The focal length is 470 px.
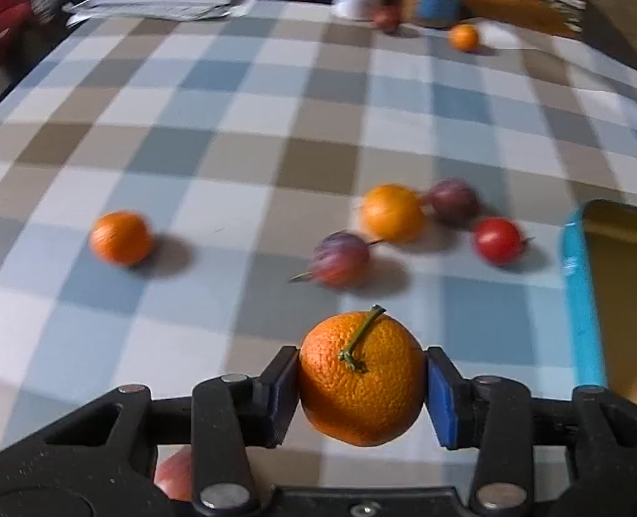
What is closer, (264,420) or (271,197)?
(264,420)

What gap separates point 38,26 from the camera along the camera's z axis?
55.6 cm

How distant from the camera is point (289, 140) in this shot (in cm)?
39.8

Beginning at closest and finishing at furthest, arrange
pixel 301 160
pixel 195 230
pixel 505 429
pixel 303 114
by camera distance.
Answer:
pixel 505 429 → pixel 195 230 → pixel 301 160 → pixel 303 114

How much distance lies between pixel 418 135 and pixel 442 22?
26.4cm

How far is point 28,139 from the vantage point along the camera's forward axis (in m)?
0.40

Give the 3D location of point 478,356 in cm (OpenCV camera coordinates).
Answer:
(9.9, 6.1, 27.6)

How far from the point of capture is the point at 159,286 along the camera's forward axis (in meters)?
0.30

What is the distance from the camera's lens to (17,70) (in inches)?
21.27

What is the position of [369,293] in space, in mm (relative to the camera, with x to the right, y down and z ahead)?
(33, 22, 303)

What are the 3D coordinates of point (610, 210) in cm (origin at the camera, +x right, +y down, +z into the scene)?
(23.1, -3.8, 32.2)

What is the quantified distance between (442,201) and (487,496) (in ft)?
0.94

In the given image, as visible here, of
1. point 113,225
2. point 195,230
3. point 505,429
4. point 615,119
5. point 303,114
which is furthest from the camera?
point 615,119

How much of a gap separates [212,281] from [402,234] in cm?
12.9

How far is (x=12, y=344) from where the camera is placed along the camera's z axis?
10.35 inches

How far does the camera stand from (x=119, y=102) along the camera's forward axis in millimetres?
431

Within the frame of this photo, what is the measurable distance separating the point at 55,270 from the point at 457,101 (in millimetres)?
405

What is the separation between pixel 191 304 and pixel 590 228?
307 mm

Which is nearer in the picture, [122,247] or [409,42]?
[122,247]

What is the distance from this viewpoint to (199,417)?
3.42 inches

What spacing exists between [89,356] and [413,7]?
21.74 inches

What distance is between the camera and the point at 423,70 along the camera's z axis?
49.1 cm

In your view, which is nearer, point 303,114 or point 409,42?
point 303,114
